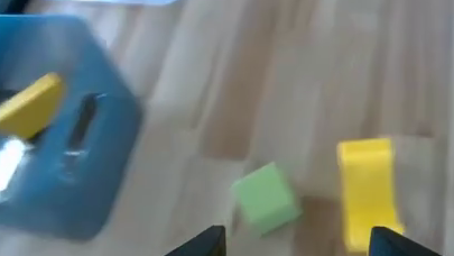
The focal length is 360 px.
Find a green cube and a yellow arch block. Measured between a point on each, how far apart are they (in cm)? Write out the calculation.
Green cube: at (267, 197), depth ≈ 21.4 cm
Yellow arch block: at (368, 192), depth ≈ 21.9 cm
Offset across the image ≈ 6.1 cm
Depth offset = 21.9 − 21.4 = 0.5 cm
Straight-line distance = √(offset across the image² + depth offset²) = √(6.1² + 0.5²) = 6.1 cm
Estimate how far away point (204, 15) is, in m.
0.322
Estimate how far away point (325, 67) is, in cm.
27.4
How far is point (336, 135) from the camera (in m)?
0.252
